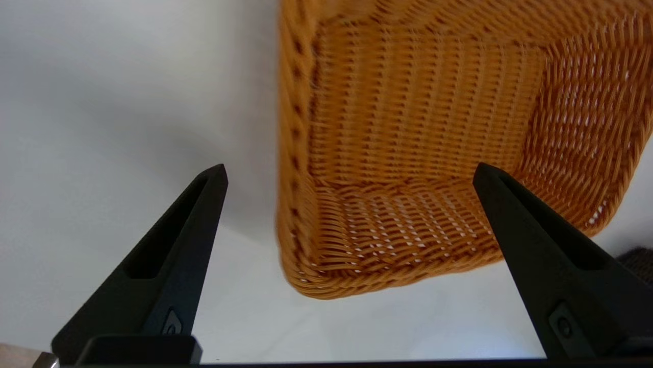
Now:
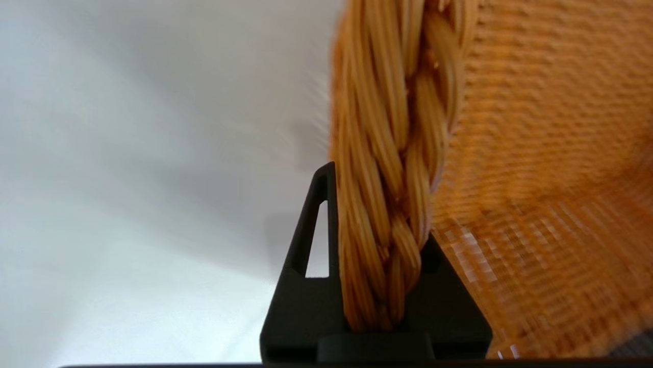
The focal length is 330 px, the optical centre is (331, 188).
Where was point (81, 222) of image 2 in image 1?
[145, 171]
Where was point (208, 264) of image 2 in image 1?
[228, 216]
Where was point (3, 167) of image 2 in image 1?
[106, 125]
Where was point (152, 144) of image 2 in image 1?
[198, 114]
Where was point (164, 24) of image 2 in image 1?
[213, 37]
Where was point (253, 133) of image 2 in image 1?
[264, 110]
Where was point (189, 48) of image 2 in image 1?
[226, 51]
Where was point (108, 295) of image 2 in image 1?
hidden
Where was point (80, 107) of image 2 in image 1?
[158, 86]
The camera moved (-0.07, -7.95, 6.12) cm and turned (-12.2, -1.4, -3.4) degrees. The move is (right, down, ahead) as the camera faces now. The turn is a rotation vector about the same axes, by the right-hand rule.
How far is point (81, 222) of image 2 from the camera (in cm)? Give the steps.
Same point in image 1: (145, 171)
Lens distortion: small
Corrected for the turn = (145, 171) rotated by (12.2, 1.4, 3.4) degrees = (152, 88)
Shift in y = 88 - 222 = -134 px
Pixels from centre = 88 - 188 = -100 px
Depth = (focal length × move down - pixels from centre × move ahead) / shift = (330 × (-7.95) - (-100) × 6.12) / (-134) = (-2623.5 - (-612)) / (-134) = -2011.5 / (-134) = 15.0 cm
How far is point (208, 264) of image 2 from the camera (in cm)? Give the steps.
Same point in image 1: (228, 216)
Lens distortion: small
Corrected for the turn = (228, 216) rotated by (12.2, 1.4, 3.4) degrees = (237, 140)
Shift in y = 140 - 264 = -124 px
Pixels from centre = 140 - 188 = -48 px
Depth = (focal length × move down - pixels from centre × move ahead) / shift = (330 × (-7.95) - (-48) × 6.12) / (-124) = (-2623.5 - (-293.76)) / (-124) = -2329.74 / (-124) = 18.8 cm
